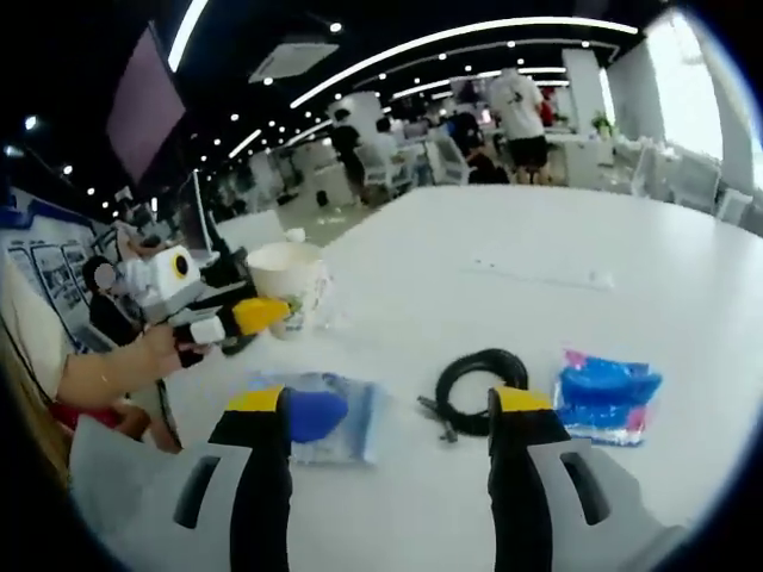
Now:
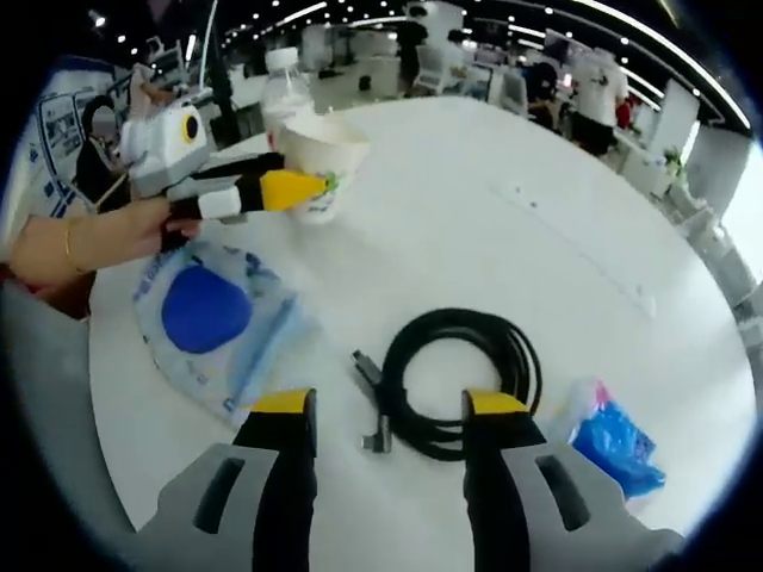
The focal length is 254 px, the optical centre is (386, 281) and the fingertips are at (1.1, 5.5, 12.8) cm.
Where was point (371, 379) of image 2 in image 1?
[432, 407]
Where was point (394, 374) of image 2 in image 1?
[443, 401]
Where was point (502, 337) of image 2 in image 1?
[499, 359]
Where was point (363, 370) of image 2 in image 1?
[426, 404]
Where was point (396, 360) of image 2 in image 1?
[442, 393]
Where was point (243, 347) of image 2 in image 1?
[350, 421]
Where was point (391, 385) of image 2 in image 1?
[445, 404]
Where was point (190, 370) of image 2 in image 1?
[317, 448]
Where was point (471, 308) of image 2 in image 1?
[475, 351]
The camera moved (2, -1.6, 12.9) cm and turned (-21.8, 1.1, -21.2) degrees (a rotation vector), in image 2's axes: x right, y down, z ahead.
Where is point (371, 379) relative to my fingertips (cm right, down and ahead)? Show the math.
Match in image 1: (432, 407)
Lens distortion: too large to triangulate
Estimated depth ≈ 14.1 cm
Right of the camera ≈ -0.9 cm
Down from the camera ≈ 5.8 cm
Offset = (right, down, depth) - fingertips = (-0.9, 5.8, 14.1) - (1.1, 5.5, 12.8) = (-2.0, 0.3, 1.3) cm
Is that point where the fingertips would close? maybe
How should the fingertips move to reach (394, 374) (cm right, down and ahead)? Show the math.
Match in image 1: (443, 401)
Lens distortion: too large to triangulate
Estimated depth ≈ 14.6 cm
Right of the camera ≈ 0.4 cm
Down from the camera ≈ 5.7 cm
Offset = (right, down, depth) - fingertips = (0.4, 5.7, 14.6) - (1.1, 5.5, 12.8) = (-0.7, 0.2, 1.8) cm
Is that point where the fingertips would close? no
